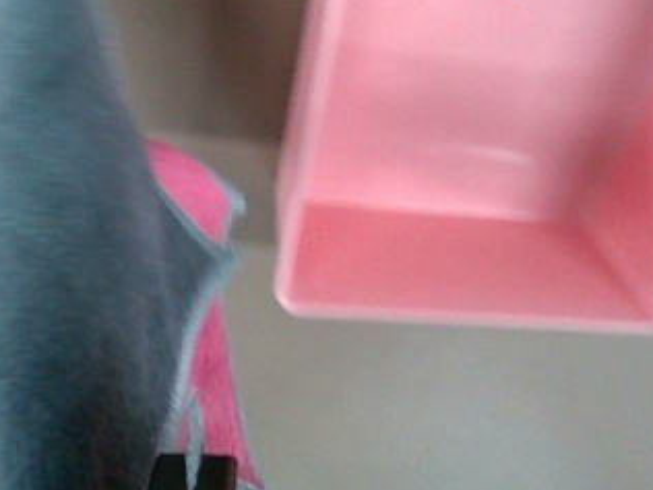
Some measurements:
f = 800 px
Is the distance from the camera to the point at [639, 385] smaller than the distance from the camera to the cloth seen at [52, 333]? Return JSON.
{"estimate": false}
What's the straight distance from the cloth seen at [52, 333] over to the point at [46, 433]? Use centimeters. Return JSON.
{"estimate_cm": 2.0}
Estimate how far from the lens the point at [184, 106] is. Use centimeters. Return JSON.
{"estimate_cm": 47.3}
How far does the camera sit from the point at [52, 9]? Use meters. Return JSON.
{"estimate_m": 0.199}
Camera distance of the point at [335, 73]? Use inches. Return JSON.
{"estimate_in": 18.6}
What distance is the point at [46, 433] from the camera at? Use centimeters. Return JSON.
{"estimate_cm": 14.7}
